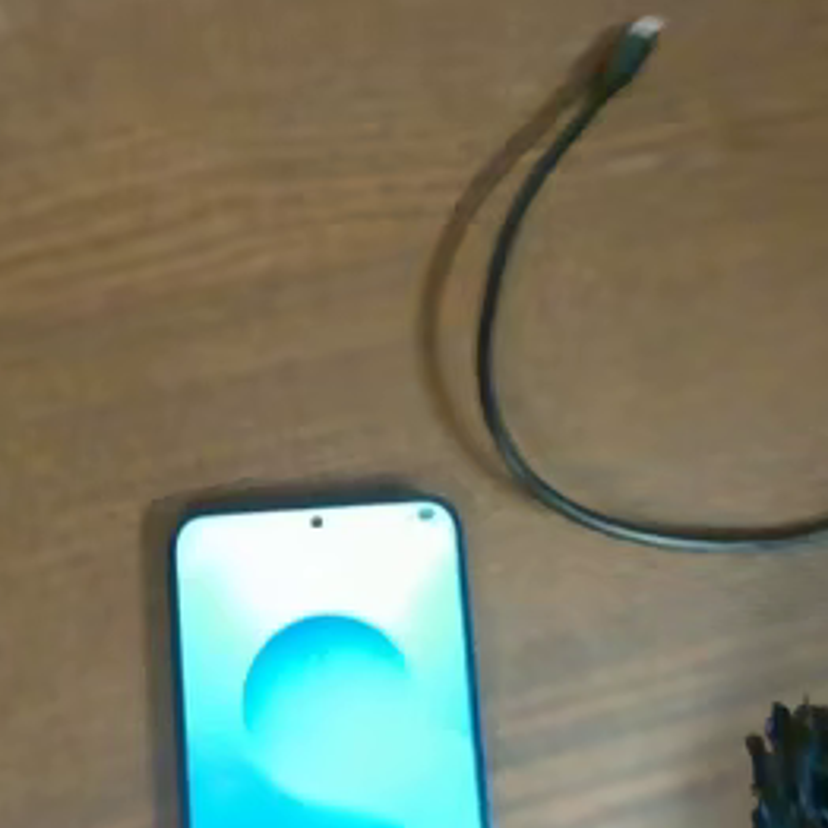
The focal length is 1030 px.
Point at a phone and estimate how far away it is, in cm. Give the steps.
Position in the image: (320, 614)
Edge pixels: (179, 743), (478, 725)
Span in the image = sqrt((478 - 179)^2 + (743 - 725)^2) = 300 px
Physical span ≈ 7.6 cm
Depth = focal length * physical span / span in the image = 1030 * 7.6 / 300 = 26.1 cm
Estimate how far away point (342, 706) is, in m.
0.259
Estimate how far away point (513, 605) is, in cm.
27.9
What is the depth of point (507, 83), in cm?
30.7
